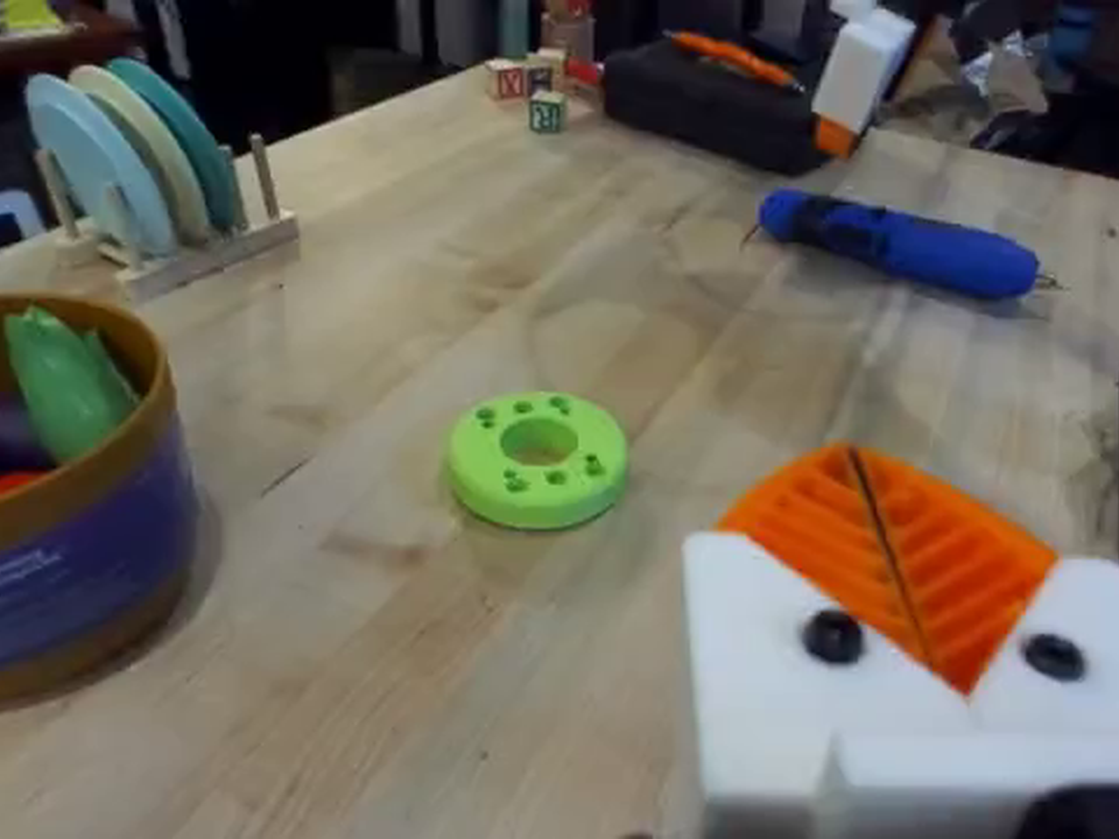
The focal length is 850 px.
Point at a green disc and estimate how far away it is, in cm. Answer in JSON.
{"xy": [537, 462], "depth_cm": 42.6}
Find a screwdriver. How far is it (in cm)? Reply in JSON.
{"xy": [956, 257], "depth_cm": 60.7}
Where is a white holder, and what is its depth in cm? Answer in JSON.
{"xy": [152, 276], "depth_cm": 52.8}
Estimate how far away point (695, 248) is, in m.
0.652
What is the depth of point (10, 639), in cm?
28.1
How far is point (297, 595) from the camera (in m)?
0.355
